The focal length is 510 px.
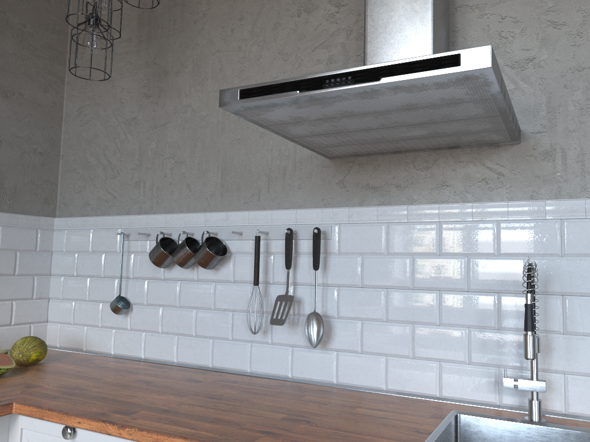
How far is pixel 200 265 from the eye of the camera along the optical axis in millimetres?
2087

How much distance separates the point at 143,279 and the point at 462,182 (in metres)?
1.49

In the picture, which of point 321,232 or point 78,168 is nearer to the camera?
point 321,232

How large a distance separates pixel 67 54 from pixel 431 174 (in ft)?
7.08

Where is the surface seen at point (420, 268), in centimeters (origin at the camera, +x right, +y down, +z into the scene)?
(36, 17, 178)

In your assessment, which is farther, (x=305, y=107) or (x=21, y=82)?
(x=21, y=82)

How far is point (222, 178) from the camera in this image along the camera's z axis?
7.41 ft

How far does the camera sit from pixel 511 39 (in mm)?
1761

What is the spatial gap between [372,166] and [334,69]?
0.44 m

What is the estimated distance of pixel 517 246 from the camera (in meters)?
1.65

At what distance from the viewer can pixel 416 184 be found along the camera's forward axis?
186cm

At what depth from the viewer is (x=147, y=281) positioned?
2.35 meters

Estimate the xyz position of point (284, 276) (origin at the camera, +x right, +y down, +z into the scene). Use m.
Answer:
(-0.13, 0.22, 2.02)

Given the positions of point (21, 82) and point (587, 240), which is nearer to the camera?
point (587, 240)

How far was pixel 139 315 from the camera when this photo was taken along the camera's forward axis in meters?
2.34

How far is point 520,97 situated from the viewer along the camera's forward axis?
5.68ft

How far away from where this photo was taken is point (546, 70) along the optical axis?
1.70 m

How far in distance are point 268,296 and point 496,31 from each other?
4.25 feet

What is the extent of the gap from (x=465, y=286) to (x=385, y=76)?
2.76 ft

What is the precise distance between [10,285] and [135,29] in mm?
1401

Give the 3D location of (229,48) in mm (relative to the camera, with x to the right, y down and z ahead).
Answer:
(-398, -784, 2309)

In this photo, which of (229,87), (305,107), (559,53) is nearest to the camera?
(305,107)

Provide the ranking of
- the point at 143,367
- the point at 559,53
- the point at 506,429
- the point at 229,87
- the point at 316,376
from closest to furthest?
the point at 506,429 < the point at 559,53 < the point at 316,376 < the point at 143,367 < the point at 229,87
